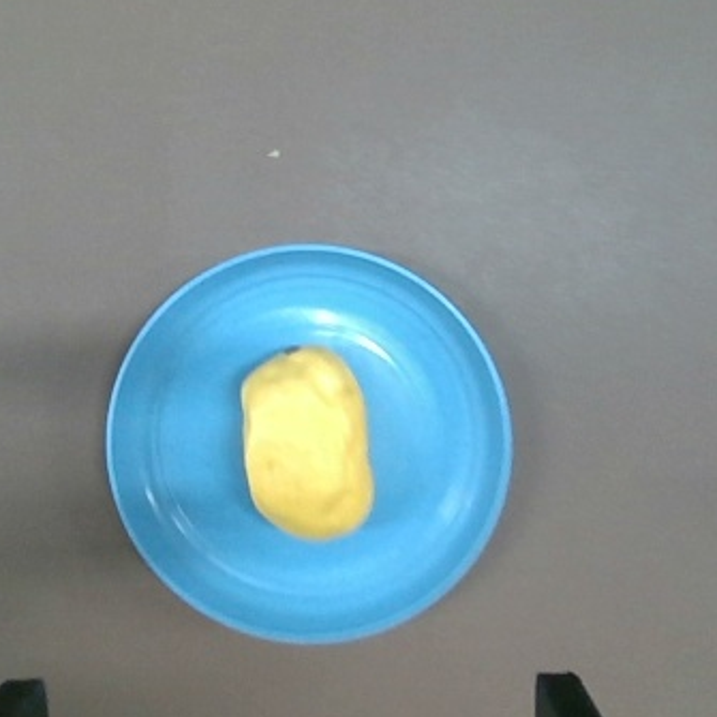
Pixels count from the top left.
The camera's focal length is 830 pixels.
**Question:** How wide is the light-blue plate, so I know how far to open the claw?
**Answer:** 19.6 centimeters

